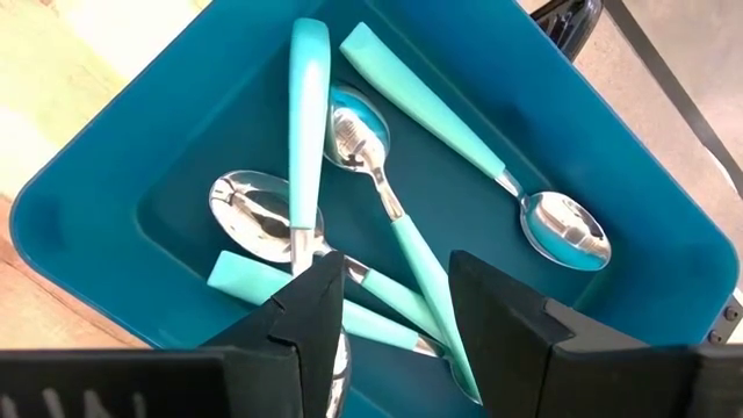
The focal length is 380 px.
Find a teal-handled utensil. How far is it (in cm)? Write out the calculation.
Pixel: (563, 232)
Edge pixels: (342, 45), (604, 266)
Span in pixels = √((604 − 342)² + (266 − 45)²) = 343 px
Actual span ≈ 19.4 cm
Depth = focal length × actual span ÷ span in pixels = 380 × 19.4 ÷ 343 = 21.5 cm
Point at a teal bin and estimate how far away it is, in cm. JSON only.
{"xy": [120, 236], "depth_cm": 17.0}
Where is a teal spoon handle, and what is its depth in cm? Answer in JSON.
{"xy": [244, 278], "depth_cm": 17.8}
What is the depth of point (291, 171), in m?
0.16
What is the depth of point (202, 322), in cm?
15.9
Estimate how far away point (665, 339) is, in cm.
19.5
